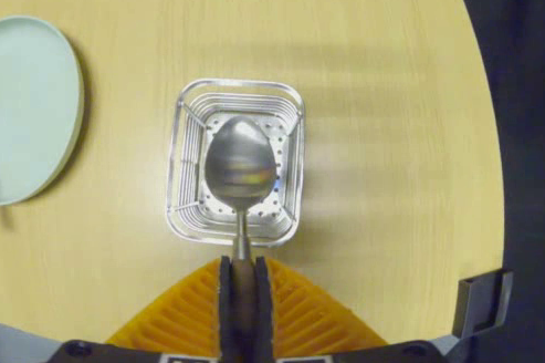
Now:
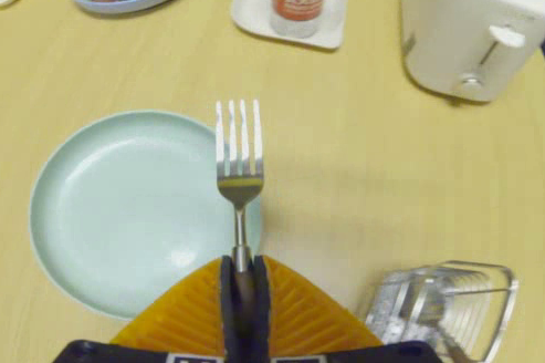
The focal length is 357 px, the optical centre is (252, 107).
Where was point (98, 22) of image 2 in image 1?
out of view
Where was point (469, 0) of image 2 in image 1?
out of view
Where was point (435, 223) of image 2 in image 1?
[266, 55]
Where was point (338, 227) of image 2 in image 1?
[162, 75]
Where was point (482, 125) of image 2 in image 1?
out of view
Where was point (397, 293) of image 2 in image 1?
[216, 128]
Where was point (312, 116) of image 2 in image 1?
out of view
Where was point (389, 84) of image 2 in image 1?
out of view
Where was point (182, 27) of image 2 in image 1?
out of view
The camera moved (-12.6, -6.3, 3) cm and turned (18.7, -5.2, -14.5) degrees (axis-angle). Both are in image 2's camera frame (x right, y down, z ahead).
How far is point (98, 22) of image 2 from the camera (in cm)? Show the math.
Match in image 1: out of view, so can't triangulate
Depth ~ 43.6 cm
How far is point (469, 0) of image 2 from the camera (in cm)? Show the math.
Match in image 1: out of view, so can't triangulate
Depth ~ 25.1 cm
